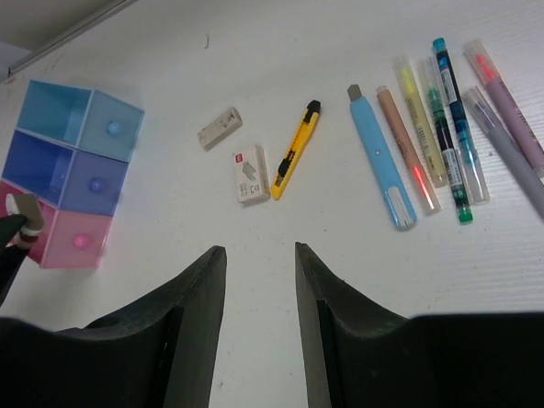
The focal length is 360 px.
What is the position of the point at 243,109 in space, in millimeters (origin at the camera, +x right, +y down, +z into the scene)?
(-32, -105, 404)

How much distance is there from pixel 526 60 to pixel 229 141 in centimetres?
27.9

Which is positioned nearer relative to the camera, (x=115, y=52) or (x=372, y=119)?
(x=372, y=119)

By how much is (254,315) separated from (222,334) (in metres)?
0.044

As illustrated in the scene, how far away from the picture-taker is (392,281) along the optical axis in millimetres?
300

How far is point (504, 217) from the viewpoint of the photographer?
0.267 m

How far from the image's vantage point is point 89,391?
0.151 feet

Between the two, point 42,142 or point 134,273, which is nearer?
point 134,273

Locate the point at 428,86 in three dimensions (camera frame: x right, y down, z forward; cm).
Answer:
(13.2, -9.9, 30.4)

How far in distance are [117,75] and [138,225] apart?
0.764 feet

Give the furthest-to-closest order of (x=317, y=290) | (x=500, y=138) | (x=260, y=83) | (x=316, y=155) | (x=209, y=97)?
(x=209, y=97) > (x=260, y=83) > (x=316, y=155) > (x=500, y=138) > (x=317, y=290)

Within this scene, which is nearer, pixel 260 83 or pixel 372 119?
pixel 372 119

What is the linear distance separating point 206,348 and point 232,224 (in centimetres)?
28.8

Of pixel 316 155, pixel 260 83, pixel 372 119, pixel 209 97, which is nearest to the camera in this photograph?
pixel 372 119

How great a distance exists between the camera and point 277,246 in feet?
1.174

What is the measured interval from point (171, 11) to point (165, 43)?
0.047 metres

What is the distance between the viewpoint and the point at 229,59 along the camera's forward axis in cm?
42.4

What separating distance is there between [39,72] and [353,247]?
65.4 cm

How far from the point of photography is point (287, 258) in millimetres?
351

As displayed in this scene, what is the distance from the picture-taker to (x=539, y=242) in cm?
25.4

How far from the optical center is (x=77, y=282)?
1.665 ft

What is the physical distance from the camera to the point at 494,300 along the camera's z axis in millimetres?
262

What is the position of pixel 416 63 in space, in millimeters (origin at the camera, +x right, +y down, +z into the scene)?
(126, -122, 314)
